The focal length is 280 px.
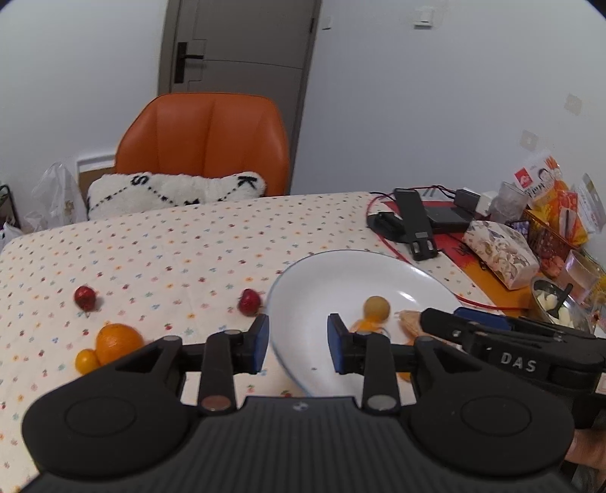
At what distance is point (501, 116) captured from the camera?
0.63m

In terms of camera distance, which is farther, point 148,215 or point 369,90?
point 369,90

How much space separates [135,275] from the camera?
28.4 centimetres

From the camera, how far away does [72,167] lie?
113.5cm

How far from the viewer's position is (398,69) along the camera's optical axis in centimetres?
94.2

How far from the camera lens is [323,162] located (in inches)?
61.00

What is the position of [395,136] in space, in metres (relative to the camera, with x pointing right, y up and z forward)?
(0.399, 0.486, 1.052)

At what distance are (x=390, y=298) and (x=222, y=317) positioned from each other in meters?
0.18

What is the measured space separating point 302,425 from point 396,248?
39.7cm

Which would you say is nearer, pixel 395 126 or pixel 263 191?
pixel 263 191

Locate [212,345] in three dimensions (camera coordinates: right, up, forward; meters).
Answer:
(-0.030, -0.032, 0.091)

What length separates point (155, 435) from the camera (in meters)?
0.04

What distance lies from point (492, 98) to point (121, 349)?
3.431 feet

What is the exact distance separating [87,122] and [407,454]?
67.83 inches

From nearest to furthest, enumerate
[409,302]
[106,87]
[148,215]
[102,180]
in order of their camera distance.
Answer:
[409,302] < [148,215] < [102,180] < [106,87]

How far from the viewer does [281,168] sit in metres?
0.65

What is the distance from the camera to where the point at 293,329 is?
0.24 metres

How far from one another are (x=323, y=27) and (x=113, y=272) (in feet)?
5.62

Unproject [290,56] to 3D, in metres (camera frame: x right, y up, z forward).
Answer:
(-0.054, 1.179, 1.391)

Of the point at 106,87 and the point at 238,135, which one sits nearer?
the point at 238,135

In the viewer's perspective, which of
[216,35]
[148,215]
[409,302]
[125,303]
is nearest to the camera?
[125,303]

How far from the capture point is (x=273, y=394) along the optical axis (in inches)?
7.98
